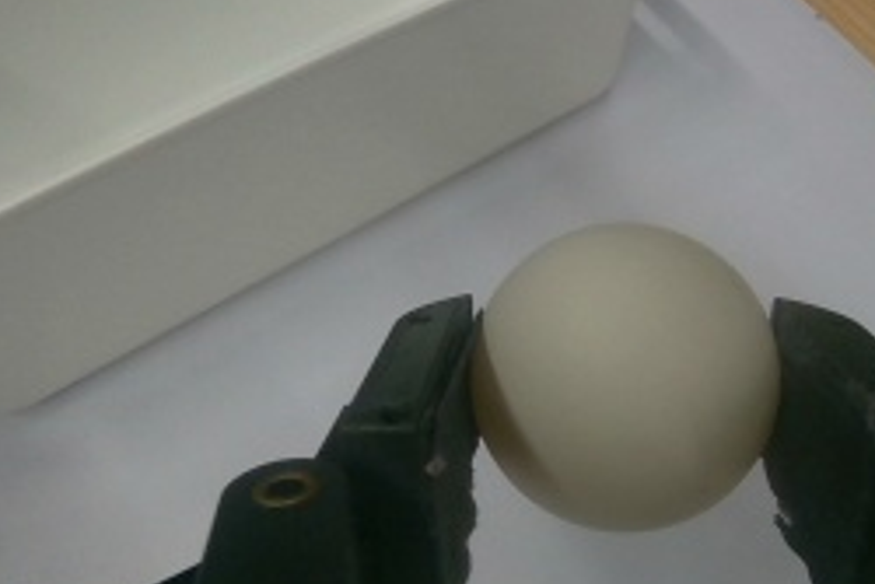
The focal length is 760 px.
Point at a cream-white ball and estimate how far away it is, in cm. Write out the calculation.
Position in the image: (628, 375)
Opposite edges: (488, 377), (778, 377)
Size in pixels = 778 − 488 = 290 px
True size ≈ 3.5 cm
Distance = focal length × true size / size in pixels = 760 × 3.5 / 290 = 9.2 cm
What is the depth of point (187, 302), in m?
0.251
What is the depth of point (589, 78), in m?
0.291
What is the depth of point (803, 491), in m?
0.087
